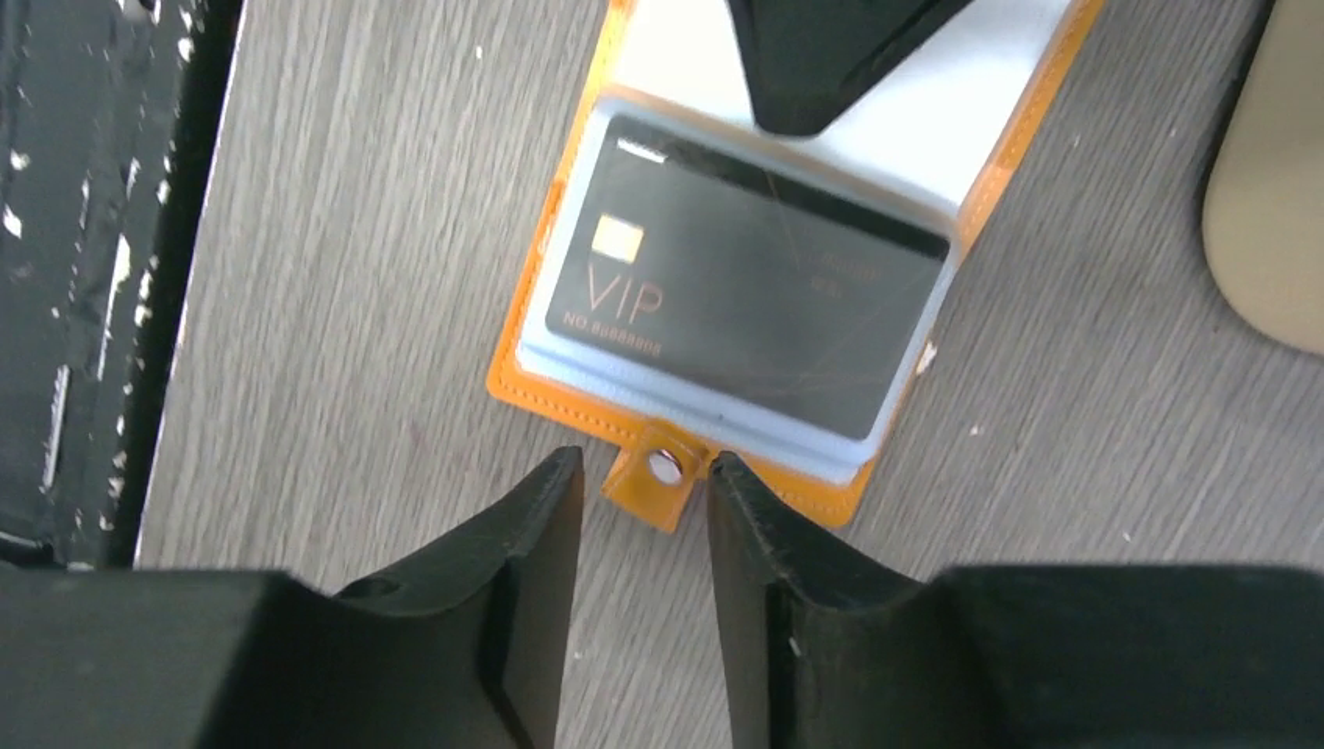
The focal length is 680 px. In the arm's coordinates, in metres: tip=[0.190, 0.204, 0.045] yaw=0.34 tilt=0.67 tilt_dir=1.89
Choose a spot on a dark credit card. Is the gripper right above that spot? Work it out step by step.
Dark credit card: at (742, 281)
Going straight down, the gripper lands at: (640, 431)
Offset right in the picture ~ 0.025 m
Offset up in the picture ~ 0.038 m
Picture right, in the arm's axes = (cos(yaw), sin(yaw)) = (cos(0.34), sin(0.34)) = (0.943, 0.333)
Picture up, in the arm's axes = (-sin(yaw), cos(yaw)) = (-0.333, 0.943)
Move = offset right * picture right + offset up * picture up = 0.025 * (0.943, 0.333) + 0.038 * (-0.333, 0.943) = (0.011, 0.044) m
Target = tip + move = (0.190, 0.204) + (0.011, 0.044) = (0.201, 0.248) m
Length of the move = sqrt(0.011**2 + 0.044**2) = 0.045 m
Lined up (within 0.02 m)? 0.045 >= 0.02, so no
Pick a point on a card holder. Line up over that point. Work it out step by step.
Card holder: at (683, 347)
Going straight down, the gripper lands at: (640, 431)
Offset right in the picture ~ 0.011 m
Offset up in the picture ~ 0.022 m
Picture right, in the arm's axes = (cos(yaw), sin(yaw)) = (cos(0.34), sin(0.34)) = (0.943, 0.333)
Picture up, in the arm's axes = (-sin(yaw), cos(yaw)) = (-0.333, 0.943)
Move = offset right * picture right + offset up * picture up = 0.011 * (0.943, 0.333) + 0.022 * (-0.333, 0.943) = (0.003, 0.024) m
Target = tip + move = (0.190, 0.204) + (0.003, 0.024) = (0.193, 0.228) m
Length of the move = sqrt(0.003**2 + 0.024**2) = 0.024 m
Lined up to begin with (within 0.02 m)? 0.024 >= 0.02, so no
